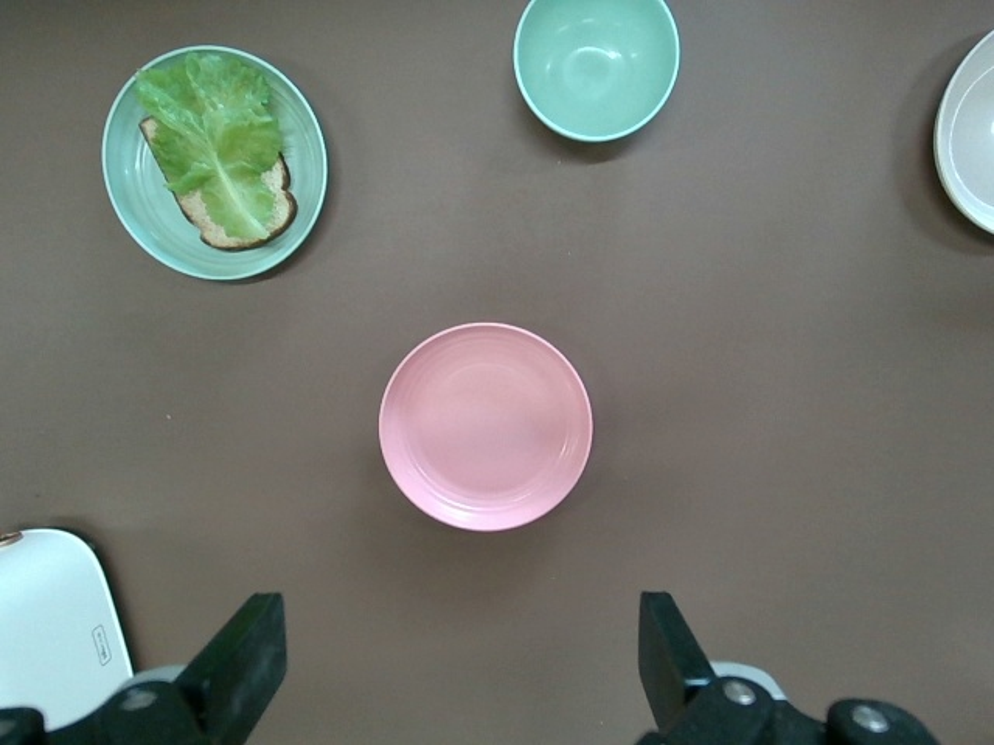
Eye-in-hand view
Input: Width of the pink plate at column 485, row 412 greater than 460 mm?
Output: No.
